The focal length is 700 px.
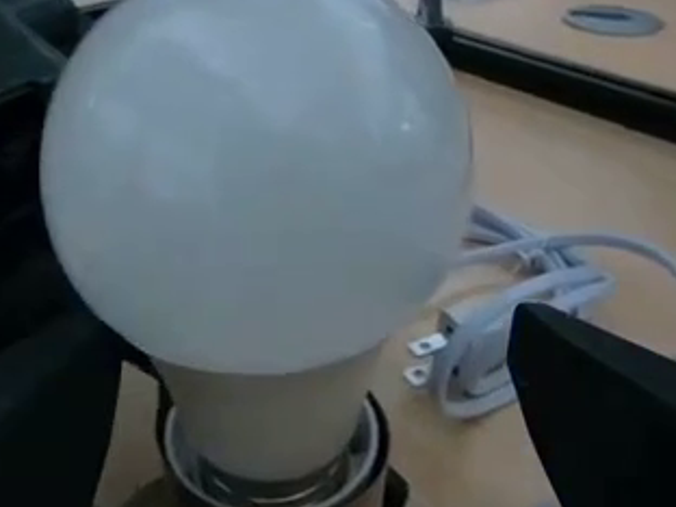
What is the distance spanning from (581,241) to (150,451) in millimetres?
195

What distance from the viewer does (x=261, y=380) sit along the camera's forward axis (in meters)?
0.089

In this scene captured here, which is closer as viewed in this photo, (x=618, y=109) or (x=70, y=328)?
(x=70, y=328)

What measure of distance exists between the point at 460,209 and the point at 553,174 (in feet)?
0.989

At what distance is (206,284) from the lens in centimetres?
7.8

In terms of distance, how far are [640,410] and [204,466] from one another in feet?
0.221

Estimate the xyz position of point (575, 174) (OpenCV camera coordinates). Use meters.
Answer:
(0.119, -0.041, 0.373)

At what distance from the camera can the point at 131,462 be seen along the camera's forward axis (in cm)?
21.2

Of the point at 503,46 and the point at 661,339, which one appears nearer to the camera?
the point at 661,339

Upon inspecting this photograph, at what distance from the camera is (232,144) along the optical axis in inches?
2.92

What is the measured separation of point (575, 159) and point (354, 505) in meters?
0.306

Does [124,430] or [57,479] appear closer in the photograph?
[57,479]

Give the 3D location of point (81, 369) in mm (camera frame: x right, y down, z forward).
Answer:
(-32, 15, 85)

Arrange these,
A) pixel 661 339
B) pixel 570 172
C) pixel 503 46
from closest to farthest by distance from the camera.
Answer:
1. pixel 661 339
2. pixel 570 172
3. pixel 503 46

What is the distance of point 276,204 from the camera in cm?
7.6

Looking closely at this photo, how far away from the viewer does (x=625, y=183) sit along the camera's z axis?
1.198 ft

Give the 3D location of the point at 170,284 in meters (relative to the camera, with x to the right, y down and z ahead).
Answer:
(-0.019, 0.004, 0.078)

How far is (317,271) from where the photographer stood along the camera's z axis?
7.9cm

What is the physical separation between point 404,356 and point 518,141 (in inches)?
7.49

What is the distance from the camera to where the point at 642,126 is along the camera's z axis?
0.414m

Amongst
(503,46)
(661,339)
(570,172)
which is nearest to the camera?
(661,339)

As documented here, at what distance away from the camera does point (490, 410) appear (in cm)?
23.9

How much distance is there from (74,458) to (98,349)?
1.4cm
